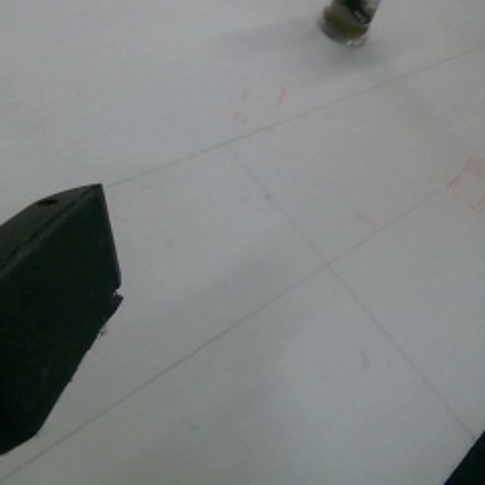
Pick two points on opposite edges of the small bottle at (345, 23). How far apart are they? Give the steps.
Physical size ≈ 3.7 cm
Endpoints: (320, 23), (368, 23)
Size in pixels = 368 - 320 = 48 px
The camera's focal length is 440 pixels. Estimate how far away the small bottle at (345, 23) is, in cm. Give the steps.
Distance from the camera = focal length * physical size / size in pixels = 440 * 3.7 / 48 = 33.9 cm
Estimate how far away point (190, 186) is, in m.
0.23
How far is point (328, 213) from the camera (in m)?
0.25
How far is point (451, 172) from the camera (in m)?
0.30
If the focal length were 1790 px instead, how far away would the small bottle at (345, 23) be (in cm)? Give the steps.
Distance from the camera = focal length * physical size / size in pixels = 1790 * 3.7 / 48 = 138.0 cm
